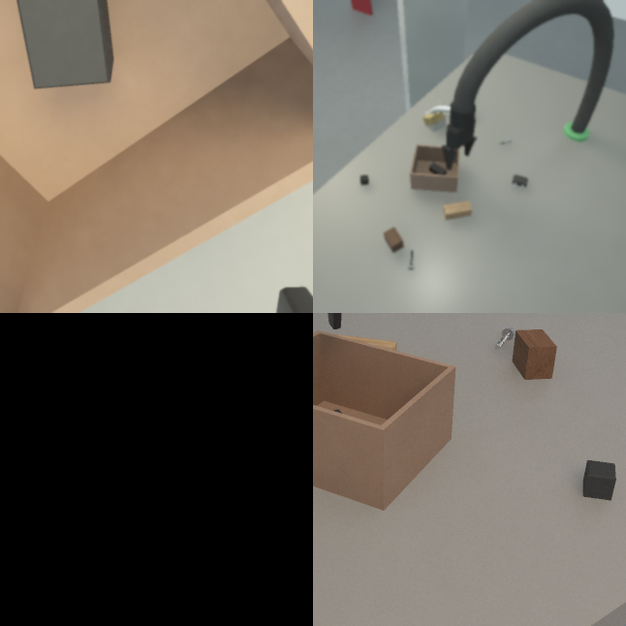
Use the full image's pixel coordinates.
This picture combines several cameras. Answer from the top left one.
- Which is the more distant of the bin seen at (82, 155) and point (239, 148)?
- The bin seen at (82, 155).
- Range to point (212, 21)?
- 6.5 inches.
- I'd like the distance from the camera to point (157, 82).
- 6.9 inches.
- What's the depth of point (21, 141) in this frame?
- 7.3 inches.
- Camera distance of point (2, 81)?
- 6.8 inches.
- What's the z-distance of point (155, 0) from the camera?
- 6.4 inches.
